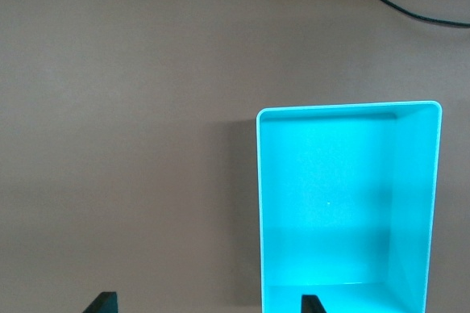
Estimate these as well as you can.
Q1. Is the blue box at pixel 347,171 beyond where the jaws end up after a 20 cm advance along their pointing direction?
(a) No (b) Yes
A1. b

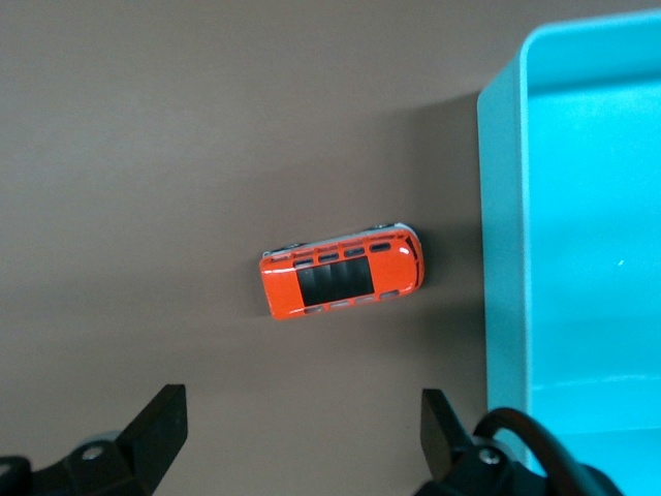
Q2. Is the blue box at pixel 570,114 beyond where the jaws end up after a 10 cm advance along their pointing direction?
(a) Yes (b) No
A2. a

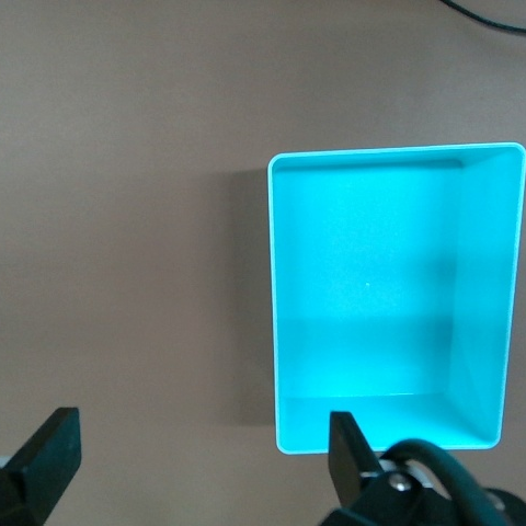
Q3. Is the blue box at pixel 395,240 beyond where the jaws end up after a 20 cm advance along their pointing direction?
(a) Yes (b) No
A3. a

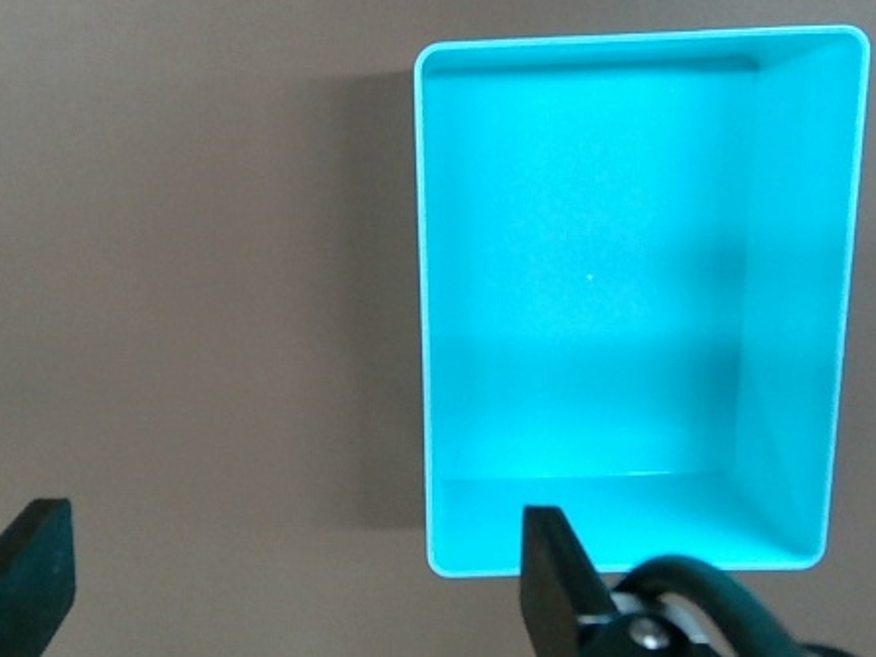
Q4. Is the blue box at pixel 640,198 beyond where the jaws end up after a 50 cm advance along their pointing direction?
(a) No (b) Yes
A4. a

